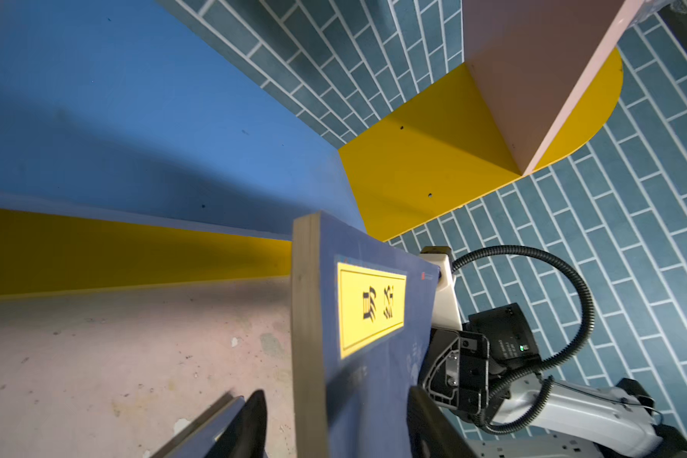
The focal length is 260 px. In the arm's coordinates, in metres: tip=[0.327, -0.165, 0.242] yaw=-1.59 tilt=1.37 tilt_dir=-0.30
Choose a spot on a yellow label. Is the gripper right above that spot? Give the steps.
Yellow label: pixel (372, 290)
Where the gripper would land: (333, 399)
Offset right in the image ~ 0.002 m
Offset up in the image ~ 0.037 m
Image right, in the arm's axes = (cos(yaw), sin(yaw)) = (cos(-1.59), sin(-1.59)) = (-0.019, -1.000)
Image up, in the arm's axes = (-sin(yaw), cos(yaw)) = (1.000, -0.019)
Move = offset right * image right + offset up * image up = 0.002 * (-0.019, -1.000) + 0.037 * (1.000, -0.019) = (0.037, -0.003) m
Goal = tip + move = (0.327, -0.165) + (0.037, -0.003) = (0.364, -0.168) m
Distance to move = sqrt(0.037**2 + (-0.003)**2) = 0.037 m
Lined up (within 0.02 m)? 0.037 >= 0.02, so no
